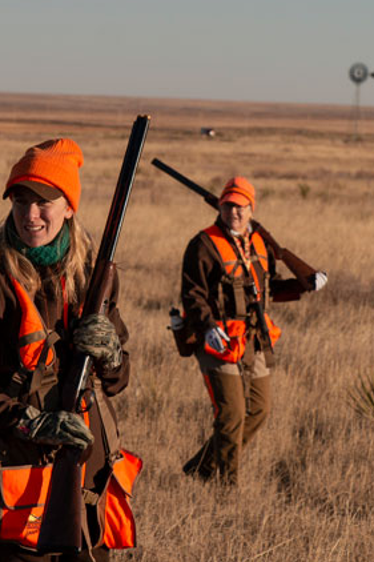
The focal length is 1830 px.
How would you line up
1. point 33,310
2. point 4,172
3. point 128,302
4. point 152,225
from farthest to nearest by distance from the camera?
point 4,172 > point 152,225 > point 128,302 > point 33,310

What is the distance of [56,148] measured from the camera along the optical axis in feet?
18.5

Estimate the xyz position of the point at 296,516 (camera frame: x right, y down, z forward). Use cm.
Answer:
(60, 129, 1003)

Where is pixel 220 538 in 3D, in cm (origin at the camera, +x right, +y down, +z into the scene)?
(17, 130, 927)

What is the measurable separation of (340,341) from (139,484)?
7.61 meters

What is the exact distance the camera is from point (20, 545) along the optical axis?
5336 mm

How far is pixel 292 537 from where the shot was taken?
9347 mm

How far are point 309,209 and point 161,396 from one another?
29.2 m

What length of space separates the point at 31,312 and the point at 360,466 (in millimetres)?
6803

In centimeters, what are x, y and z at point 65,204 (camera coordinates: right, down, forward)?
(-37, -23, 561)

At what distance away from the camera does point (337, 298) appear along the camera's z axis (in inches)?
925

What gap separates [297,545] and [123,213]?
3.78 meters

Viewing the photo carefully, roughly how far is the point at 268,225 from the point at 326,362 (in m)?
20.0

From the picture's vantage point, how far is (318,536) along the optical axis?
364 inches

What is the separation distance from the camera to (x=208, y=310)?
1065cm

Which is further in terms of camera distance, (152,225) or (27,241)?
(152,225)

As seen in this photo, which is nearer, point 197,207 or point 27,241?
point 27,241

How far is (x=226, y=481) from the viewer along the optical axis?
1097 centimetres

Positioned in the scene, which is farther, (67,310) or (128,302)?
(128,302)

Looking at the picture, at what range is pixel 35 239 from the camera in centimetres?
548

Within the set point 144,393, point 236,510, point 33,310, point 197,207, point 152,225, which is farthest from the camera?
point 197,207

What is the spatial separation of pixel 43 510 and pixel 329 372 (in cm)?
1095

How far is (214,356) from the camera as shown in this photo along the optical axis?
35.7 ft
